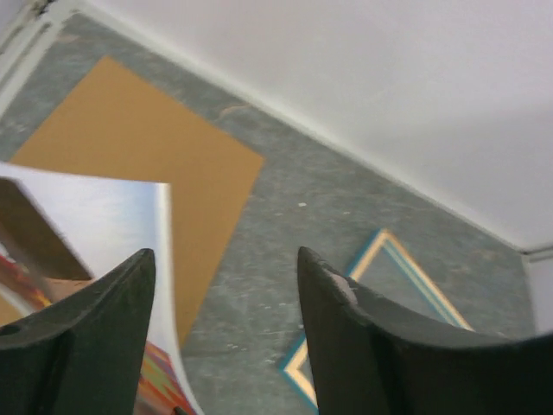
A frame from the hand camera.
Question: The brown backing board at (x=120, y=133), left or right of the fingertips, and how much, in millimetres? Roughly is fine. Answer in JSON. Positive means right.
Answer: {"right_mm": -154}

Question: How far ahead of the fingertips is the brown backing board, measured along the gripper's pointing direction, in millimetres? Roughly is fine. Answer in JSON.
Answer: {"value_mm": 348}

